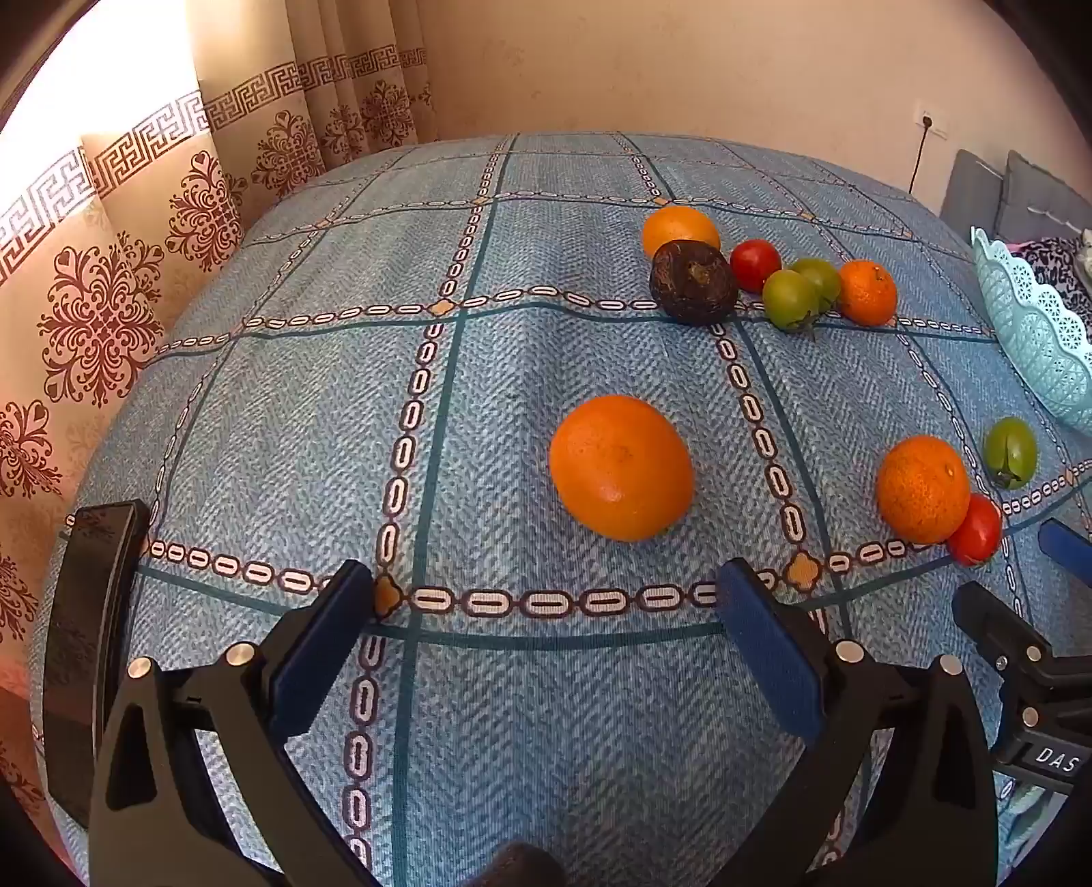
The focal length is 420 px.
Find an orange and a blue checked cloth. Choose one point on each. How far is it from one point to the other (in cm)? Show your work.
Orange: pixel (620, 463), depth ≈ 10.2 cm
Blue checked cloth: pixel (366, 392), depth ≈ 15.3 cm
Offset in the image plane ≈ 9.1 cm
Depth offset = 15.3 - 10.2 = 5.1 cm
Distance = √(offset in the image plane² + depth offset²) = √(9.1² + 5.1²) = 10.4 cm
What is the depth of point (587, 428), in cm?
10.7
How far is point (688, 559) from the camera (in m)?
0.114
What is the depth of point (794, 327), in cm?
16.2
